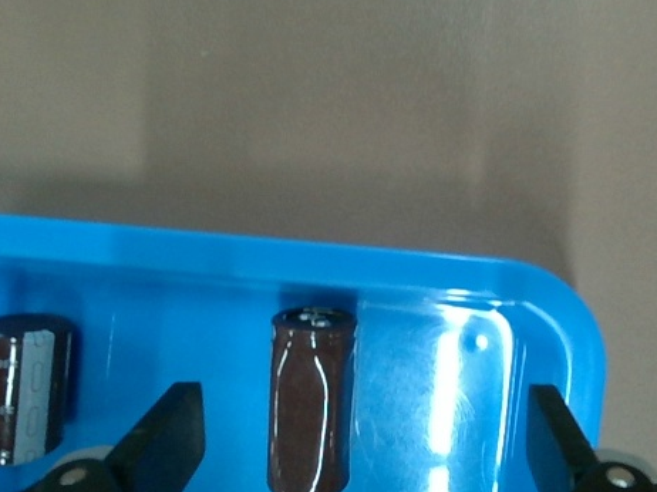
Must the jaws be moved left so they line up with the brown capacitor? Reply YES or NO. YES
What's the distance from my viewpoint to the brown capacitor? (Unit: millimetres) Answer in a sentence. The range from the camera to the brown capacitor is 183 mm.
